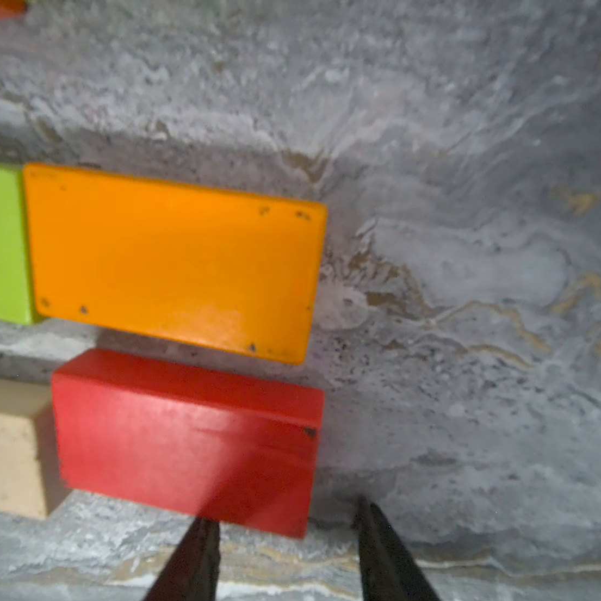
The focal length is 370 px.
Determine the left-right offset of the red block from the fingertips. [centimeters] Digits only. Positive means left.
2.4

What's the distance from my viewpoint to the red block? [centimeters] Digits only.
8.1

